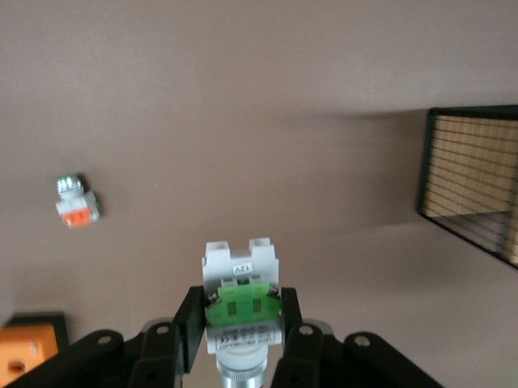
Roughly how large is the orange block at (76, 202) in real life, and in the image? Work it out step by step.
Real span ≈ 6.5 cm
Endpoints: (67, 176), (84, 225)
Span in pixels = √((84 - 67)² + (225 - 176)²) = 52 px
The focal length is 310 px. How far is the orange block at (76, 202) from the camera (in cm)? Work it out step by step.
Distance = focal length · real span / span in pixels = 310 · 6.5 / 52 = 38.8 cm
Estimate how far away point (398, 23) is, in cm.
39.6
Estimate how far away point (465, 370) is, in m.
0.596
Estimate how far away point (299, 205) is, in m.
0.454
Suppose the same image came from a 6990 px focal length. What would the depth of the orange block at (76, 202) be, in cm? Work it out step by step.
Distance = focal length · real span / span in pixels = 6990 · 6.5 / 52 = 873.8 cm
